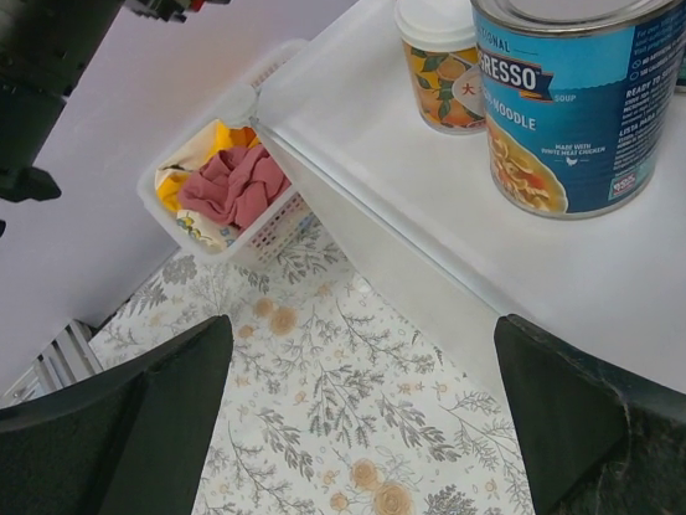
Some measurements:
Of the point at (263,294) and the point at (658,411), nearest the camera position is the point at (658,411).
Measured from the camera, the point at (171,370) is 10.6 cm away.
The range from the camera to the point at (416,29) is 24.8 cm.
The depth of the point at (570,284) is 22.4 cm.
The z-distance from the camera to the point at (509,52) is 17.9 cm.
